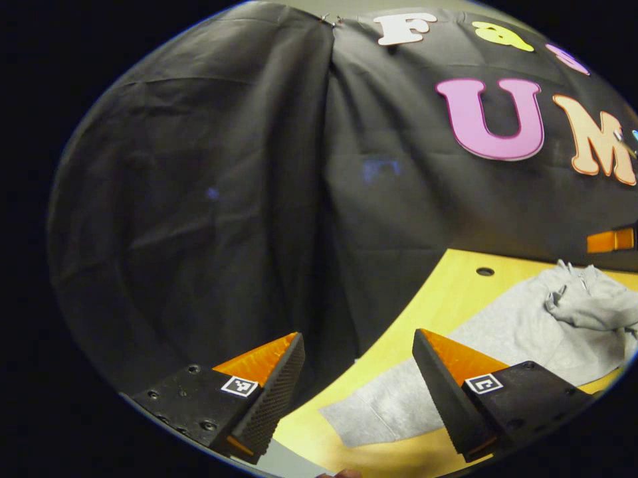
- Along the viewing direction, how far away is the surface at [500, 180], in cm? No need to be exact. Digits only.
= 41
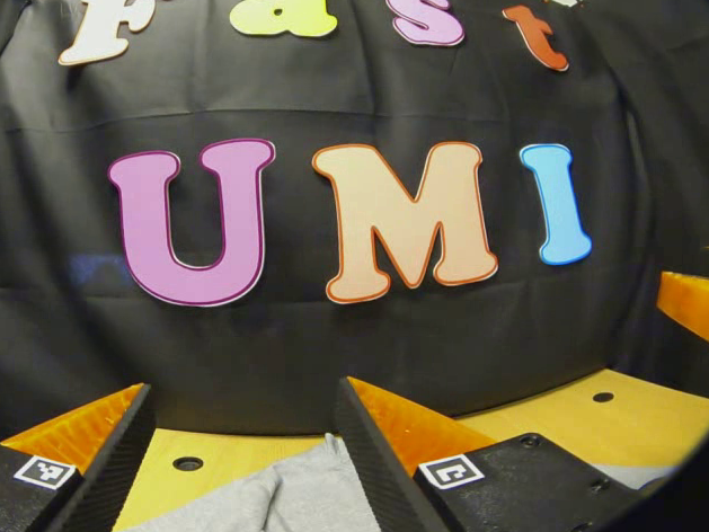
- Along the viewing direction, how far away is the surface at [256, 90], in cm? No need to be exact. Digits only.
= 59
